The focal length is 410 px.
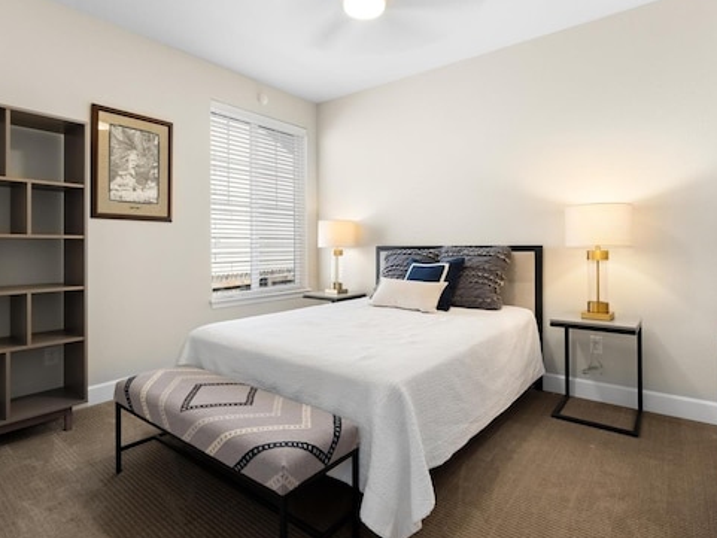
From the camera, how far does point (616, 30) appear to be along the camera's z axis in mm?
2868

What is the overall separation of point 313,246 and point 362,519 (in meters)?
3.44

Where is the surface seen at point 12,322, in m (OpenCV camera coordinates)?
(-2.15, 0.33, 2.55)

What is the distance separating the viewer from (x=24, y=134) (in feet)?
8.39

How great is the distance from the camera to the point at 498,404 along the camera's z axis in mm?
2346

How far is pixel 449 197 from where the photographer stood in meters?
3.70

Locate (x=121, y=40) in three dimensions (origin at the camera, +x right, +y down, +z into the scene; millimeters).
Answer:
(-1765, -1699, 2999)

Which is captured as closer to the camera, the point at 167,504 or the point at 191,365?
the point at 167,504

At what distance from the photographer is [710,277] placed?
2.64 metres

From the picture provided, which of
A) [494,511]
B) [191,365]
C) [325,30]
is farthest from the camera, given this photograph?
[325,30]

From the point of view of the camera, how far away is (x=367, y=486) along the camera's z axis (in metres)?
1.54

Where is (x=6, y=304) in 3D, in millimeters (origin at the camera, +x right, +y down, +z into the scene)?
(-2185, 218, 2543)

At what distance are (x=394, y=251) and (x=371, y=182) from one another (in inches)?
31.5

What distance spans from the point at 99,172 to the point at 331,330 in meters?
2.07

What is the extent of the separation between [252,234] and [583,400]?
3.15 metres

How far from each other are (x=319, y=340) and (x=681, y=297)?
238cm

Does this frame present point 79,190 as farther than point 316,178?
No

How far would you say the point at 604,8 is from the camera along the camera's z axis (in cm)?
279

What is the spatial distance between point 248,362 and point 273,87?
3.13 m

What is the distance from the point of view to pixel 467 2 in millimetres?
2661

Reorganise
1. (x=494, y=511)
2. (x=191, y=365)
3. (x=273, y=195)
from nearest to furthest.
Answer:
(x=494, y=511)
(x=191, y=365)
(x=273, y=195)

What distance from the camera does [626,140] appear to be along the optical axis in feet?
9.42

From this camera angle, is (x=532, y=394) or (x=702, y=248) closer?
(x=702, y=248)
